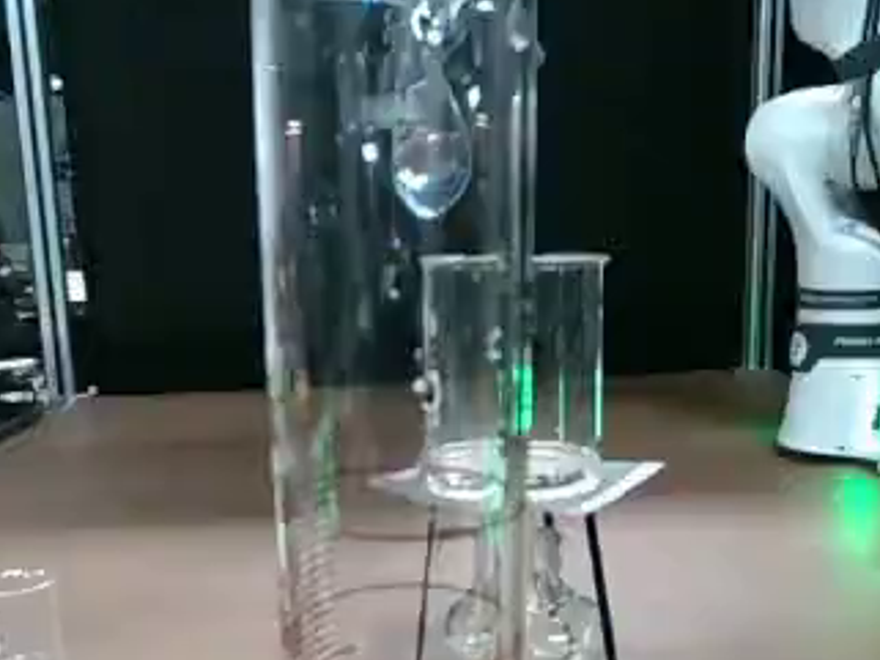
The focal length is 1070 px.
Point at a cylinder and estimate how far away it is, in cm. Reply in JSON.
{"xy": [396, 34], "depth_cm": 10.5}
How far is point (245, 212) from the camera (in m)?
1.666
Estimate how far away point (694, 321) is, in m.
1.793
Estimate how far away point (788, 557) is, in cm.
84.4
